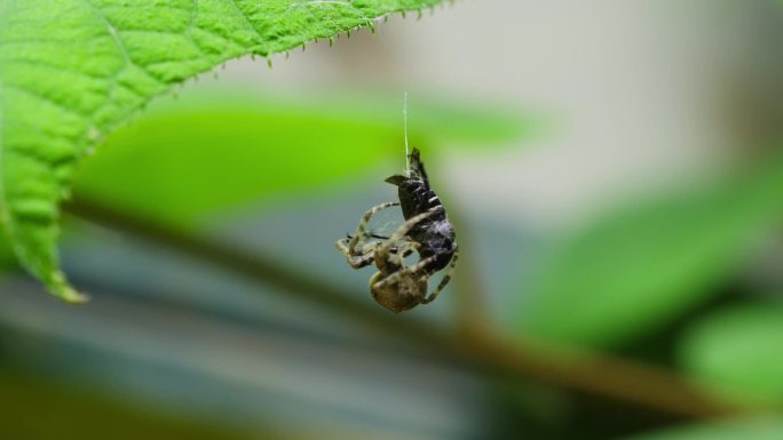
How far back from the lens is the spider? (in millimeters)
125 millimetres.

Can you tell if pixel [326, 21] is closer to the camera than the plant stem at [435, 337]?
Yes.

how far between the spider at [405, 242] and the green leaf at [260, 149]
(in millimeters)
38 millimetres.

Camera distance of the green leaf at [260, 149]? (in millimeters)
158 millimetres.

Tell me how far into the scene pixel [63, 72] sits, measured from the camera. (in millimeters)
91 millimetres.

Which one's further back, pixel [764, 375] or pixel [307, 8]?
Pixel [764, 375].

